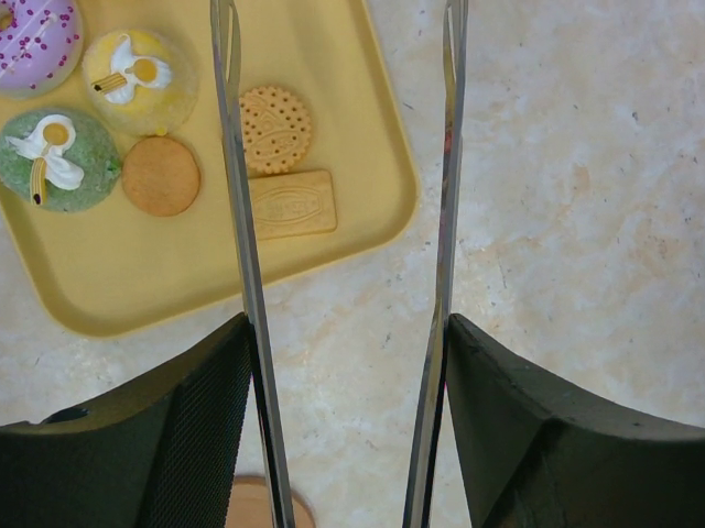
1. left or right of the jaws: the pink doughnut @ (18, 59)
Going by the photo, left.
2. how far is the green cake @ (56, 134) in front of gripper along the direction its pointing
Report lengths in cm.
The green cake @ (56, 134) is 10.9 cm ahead.
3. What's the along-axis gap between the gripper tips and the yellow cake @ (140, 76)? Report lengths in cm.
13.5 cm along the approach axis.
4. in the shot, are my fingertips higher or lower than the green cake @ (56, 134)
The fingertips are lower in the shot.
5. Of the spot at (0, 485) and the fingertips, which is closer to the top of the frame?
The fingertips are nearer the top of the frame than the spot at (0, 485).
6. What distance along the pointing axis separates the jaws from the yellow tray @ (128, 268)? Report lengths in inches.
The yellow tray @ (128, 268): 3.6 in.
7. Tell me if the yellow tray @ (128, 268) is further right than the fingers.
no
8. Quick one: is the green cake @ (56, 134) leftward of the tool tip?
yes
